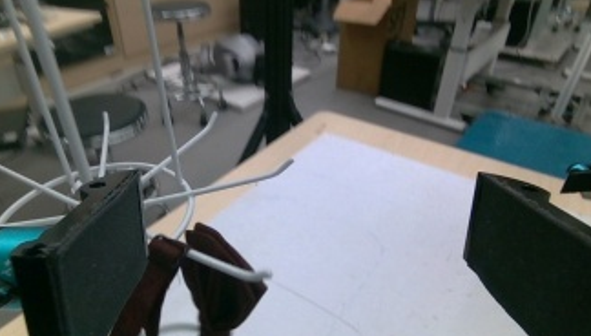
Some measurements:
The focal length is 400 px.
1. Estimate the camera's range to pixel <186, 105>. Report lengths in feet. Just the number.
8
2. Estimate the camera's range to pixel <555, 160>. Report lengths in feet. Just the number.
5
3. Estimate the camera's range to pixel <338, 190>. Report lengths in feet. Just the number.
2
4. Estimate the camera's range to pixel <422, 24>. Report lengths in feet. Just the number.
11
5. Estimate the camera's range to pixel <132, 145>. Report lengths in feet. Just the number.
6
